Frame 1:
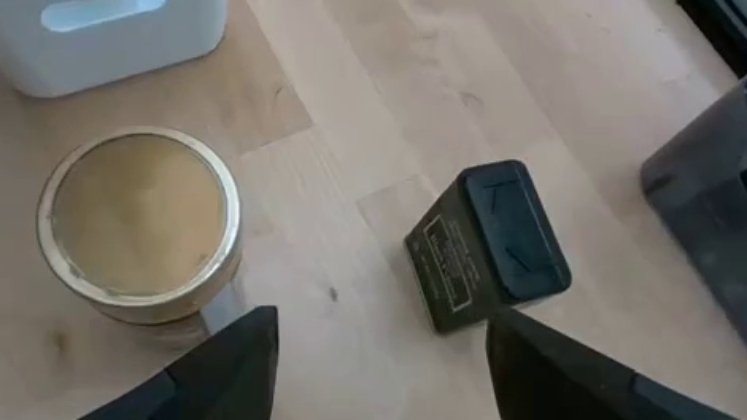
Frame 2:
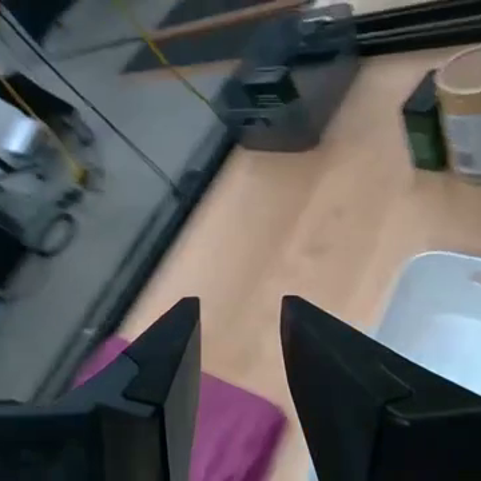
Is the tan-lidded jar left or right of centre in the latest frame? right
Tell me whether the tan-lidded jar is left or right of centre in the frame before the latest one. left
